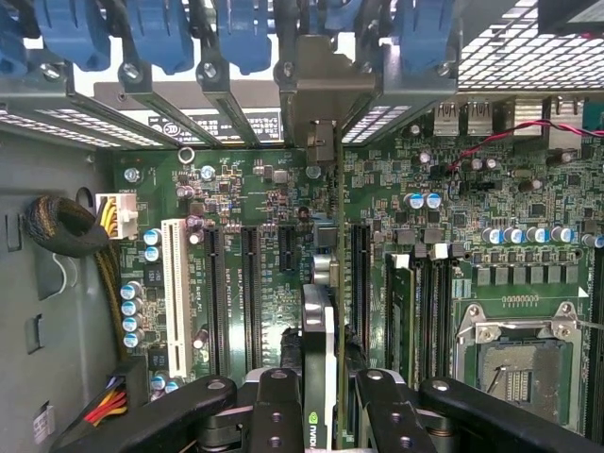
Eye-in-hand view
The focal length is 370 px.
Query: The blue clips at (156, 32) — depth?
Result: approx. 0.081 meters
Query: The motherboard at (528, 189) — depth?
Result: approx. 0.208 meters
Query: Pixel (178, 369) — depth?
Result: approx. 0.202 meters
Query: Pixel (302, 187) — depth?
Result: approx. 0.208 meters
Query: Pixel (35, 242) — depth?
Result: approx. 0.145 meters
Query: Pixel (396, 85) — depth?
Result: approx. 0.098 meters
